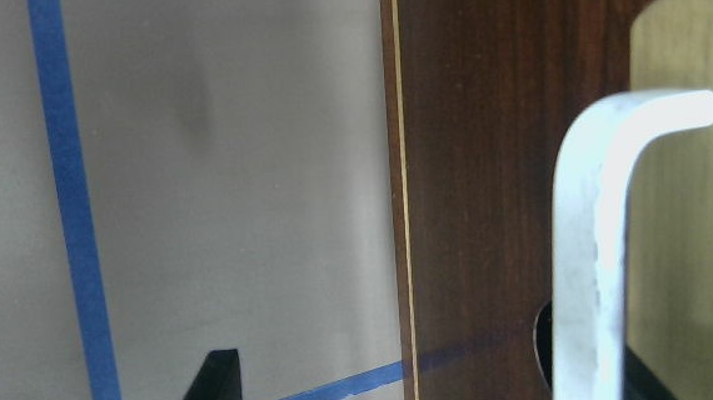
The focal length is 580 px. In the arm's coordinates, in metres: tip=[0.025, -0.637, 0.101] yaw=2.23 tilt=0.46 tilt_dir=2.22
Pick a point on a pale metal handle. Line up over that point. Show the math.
Pale metal handle: pixel (609, 261)
Where the gripper would land: (292, 259)
Error right in the image ≈ 0.013 m
Error up in the image ≈ 0.041 m
Image right, in the arm's axes = (cos(yaw), sin(yaw)) = (cos(2.23), sin(2.23)) = (-0.612, 0.790)
Image up, in the arm's axes = (-sin(yaw), cos(yaw)) = (-0.790, -0.612)
Move = error right * image right + error up * image up = 0.013 * (-0.612, 0.790) + 0.041 * (-0.790, -0.612) = (-0.040, -0.015) m
Target = tip + move = (0.025, -0.637) + (-0.040, -0.015) = (-0.015, -0.652) m
Distance to move = sqrt((-0.040)^2 + (-0.015)^2) = 0.043 m
Lined up before moving (within 0.02 m)? 0.043 >= 0.02, so no
